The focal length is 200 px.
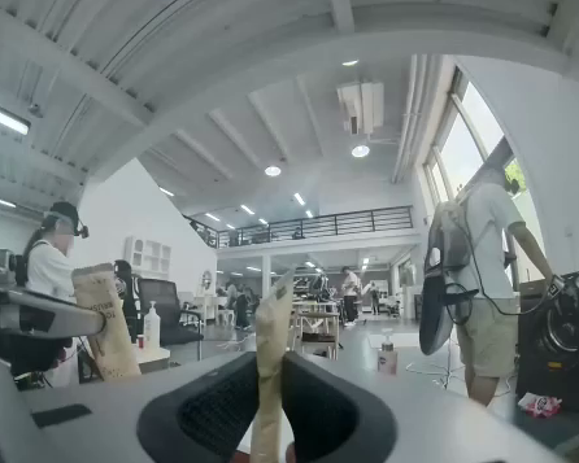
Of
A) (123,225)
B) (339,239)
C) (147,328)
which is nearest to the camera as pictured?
(147,328)

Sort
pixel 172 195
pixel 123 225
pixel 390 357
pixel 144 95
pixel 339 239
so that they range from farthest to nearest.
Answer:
pixel 172 195
pixel 339 239
pixel 123 225
pixel 144 95
pixel 390 357

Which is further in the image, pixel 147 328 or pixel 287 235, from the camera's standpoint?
pixel 287 235

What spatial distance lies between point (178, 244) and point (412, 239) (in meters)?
6.493

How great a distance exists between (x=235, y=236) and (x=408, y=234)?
6281 millimetres

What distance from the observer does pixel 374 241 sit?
5853 mm

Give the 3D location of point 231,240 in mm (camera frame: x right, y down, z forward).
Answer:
(-2364, 349, 7818)

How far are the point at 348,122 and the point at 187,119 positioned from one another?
13.918 ft

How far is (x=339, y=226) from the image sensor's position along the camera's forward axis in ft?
21.457

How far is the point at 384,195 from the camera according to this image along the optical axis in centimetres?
626.2

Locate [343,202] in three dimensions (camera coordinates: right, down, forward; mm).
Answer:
(1861, -1003, 6741)

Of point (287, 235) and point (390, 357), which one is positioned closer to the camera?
point (390, 357)

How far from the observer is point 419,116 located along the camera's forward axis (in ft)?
12.429

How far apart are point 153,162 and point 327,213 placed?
6.815 meters

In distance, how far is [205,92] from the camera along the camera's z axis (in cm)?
133.9

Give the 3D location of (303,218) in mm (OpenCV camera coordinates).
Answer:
(495, -476, 7138)

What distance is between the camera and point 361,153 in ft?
17.887

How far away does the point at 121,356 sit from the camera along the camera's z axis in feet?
0.483

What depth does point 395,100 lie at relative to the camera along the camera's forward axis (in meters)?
4.265

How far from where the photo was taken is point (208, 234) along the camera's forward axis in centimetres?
773.0

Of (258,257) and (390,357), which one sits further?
(258,257)

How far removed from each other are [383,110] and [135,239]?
6242 mm

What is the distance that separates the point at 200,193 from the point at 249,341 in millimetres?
7616
